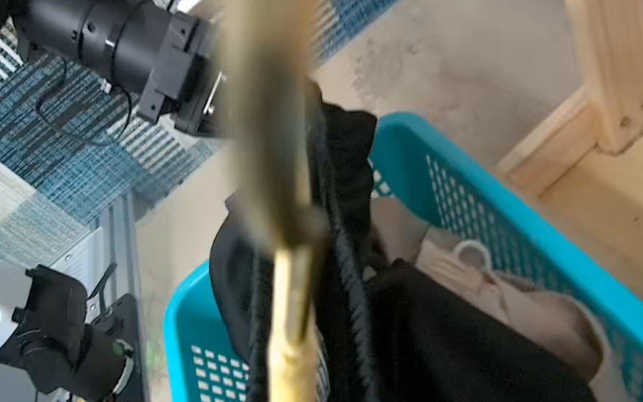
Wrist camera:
distance from camera to the spot at pixel (492, 90), in m? Just the number. 0.519
What's the camera's distance to the spot at pixel (561, 293), in m? Just the number. 0.290
Estimate depth: the spot at pixel (198, 121). Use m. Just the number. 0.305
Estimate the camera's range to the spot at pixel (42, 100). Use m. Just the number. 0.667
Taking 0.6 meters as the threshold, is the spot at pixel (535, 334) beyond it from the camera? Yes or no? No
